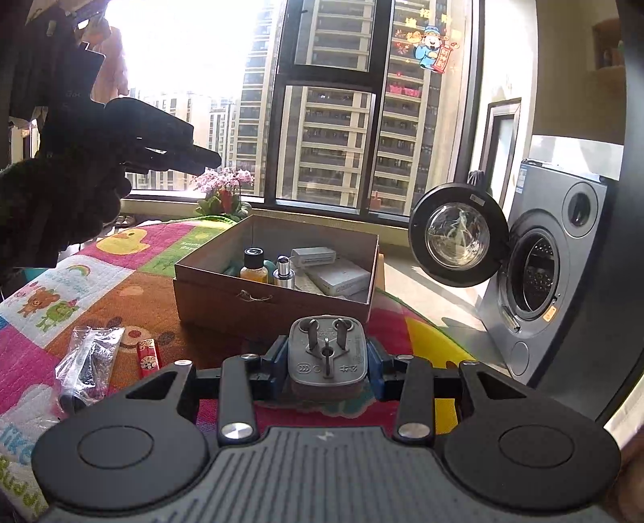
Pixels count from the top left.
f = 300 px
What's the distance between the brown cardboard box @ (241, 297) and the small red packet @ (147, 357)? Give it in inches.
4.3 in.

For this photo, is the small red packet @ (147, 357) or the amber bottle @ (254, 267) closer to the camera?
The small red packet.

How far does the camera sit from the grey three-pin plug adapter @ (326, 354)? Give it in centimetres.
11.6 cm.

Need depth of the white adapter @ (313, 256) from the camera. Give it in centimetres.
40.5 cm.

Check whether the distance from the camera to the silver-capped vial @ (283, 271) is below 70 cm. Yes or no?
Yes.

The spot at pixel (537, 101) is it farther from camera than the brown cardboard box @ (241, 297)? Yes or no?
Yes.

